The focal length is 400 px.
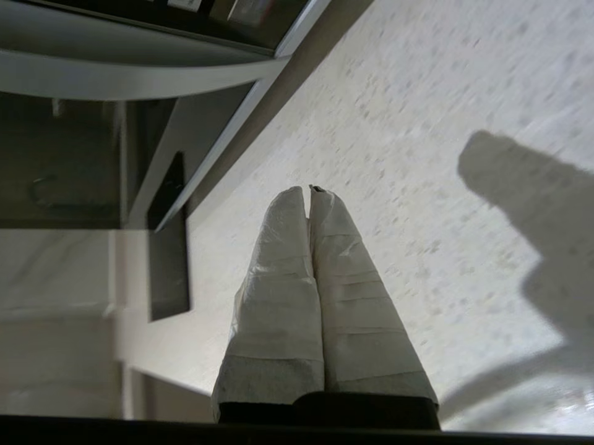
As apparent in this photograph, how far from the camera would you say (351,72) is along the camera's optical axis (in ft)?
0.68

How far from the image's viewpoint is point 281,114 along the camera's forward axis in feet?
0.89

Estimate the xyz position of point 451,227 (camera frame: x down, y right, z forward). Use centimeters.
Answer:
(0.2, 5.9, 15.5)

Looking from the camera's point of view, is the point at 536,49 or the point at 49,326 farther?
the point at 49,326

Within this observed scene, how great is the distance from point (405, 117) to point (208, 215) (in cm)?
28.1

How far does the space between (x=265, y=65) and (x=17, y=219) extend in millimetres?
352

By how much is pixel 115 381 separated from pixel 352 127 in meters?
1.41

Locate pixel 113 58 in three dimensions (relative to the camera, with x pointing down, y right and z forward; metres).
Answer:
(-0.075, -0.084, 0.175)

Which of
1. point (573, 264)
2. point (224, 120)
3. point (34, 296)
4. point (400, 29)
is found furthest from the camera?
point (34, 296)

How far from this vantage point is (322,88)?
22.8 cm

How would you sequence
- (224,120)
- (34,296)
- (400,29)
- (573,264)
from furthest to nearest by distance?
(34,296) → (224,120) → (400,29) → (573,264)

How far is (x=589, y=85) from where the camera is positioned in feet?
0.38

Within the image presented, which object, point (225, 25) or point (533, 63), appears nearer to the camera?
point (533, 63)

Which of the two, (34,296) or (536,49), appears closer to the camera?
(536,49)

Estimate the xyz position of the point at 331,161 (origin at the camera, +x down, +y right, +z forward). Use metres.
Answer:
(-0.033, 0.018, 0.221)

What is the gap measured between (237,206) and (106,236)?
1006 mm

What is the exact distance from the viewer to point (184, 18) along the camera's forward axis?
18.6 centimetres

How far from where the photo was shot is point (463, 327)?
0.15m

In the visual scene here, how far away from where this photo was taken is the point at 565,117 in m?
0.12

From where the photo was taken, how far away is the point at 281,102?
10.57 inches

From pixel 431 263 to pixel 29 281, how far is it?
1245mm

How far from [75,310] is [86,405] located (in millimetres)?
378

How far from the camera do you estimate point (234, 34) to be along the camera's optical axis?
20.1 centimetres
